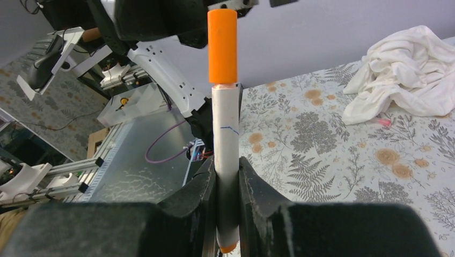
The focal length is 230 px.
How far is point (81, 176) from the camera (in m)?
0.820
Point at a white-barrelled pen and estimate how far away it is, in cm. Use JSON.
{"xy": [226, 134], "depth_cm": 10.6}
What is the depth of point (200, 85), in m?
0.896
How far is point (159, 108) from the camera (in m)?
0.954
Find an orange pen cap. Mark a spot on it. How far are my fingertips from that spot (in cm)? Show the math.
Where the fingertips would meet: pixel (228, 159), depth ≈ 14.9 cm
Orange pen cap: pixel (222, 45), depth ≈ 9.7 cm
Ahead = object depth − fingertip depth = 9.7 − 14.9 = -5.2 cm
Right of the fingertips ≈ -0.2 cm
Down from the fingertips ≈ -5.4 cm
Total distance = √(ahead² + right² + down²) = √((-5.2)² + (-0.2)² + (-5.4)²) = 7.5 cm
